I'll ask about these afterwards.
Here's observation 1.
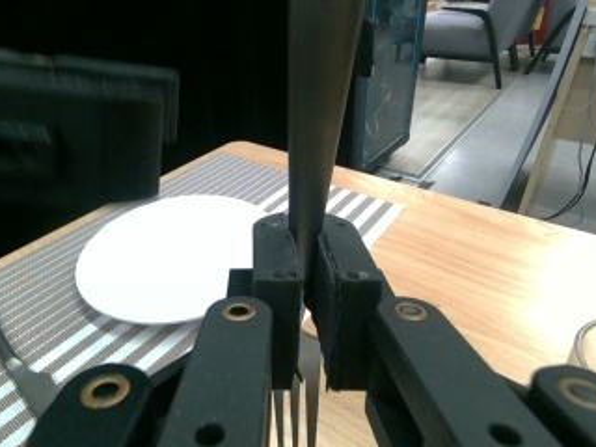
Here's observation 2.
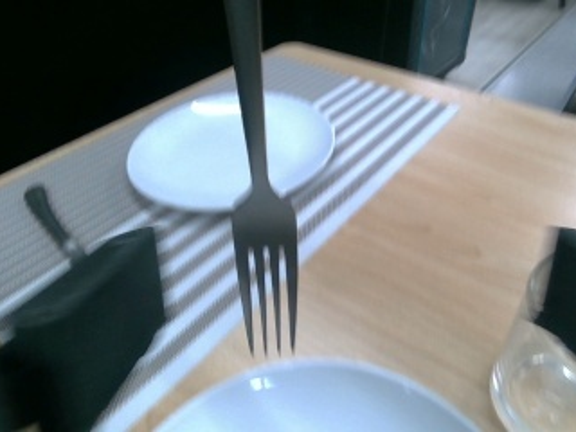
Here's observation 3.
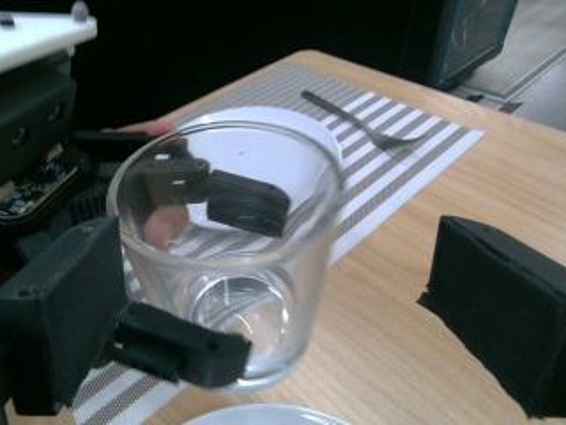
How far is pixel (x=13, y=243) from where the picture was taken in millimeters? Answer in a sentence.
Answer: I'd say 125 mm.
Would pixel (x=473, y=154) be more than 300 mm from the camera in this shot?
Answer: yes
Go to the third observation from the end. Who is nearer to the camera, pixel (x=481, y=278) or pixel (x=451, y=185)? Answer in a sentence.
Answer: Pixel (x=481, y=278) is closer to the camera.
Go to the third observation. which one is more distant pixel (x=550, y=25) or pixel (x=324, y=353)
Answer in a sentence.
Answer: Pixel (x=550, y=25) is further.
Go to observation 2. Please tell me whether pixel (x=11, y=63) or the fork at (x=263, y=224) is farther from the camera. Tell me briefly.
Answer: Probably pixel (x=11, y=63).
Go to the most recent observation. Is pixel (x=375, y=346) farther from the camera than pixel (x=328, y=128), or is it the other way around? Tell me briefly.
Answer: Pixel (x=328, y=128), by depth.
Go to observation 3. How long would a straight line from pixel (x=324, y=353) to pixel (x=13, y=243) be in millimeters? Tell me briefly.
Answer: About 203 mm.
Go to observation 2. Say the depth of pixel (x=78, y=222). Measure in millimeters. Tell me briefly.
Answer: Close to 352 mm.
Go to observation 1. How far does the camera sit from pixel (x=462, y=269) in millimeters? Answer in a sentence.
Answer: The depth is 391 mm.
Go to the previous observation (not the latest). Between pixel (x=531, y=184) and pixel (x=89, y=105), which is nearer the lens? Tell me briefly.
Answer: Pixel (x=531, y=184), I think.
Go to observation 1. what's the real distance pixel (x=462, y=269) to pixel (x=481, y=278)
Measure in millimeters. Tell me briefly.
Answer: 18 mm
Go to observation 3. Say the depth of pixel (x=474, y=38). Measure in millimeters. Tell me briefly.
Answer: About 1644 mm.
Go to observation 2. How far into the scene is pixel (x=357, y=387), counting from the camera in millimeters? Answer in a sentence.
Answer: I'd say 200 mm.
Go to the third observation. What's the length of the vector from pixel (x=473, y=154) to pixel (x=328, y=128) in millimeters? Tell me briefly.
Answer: approx 152 mm
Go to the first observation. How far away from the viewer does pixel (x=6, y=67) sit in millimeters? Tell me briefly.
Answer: Looks like 112 mm.
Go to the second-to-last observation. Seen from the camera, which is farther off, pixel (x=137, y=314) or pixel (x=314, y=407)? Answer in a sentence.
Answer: It's pixel (x=314, y=407).
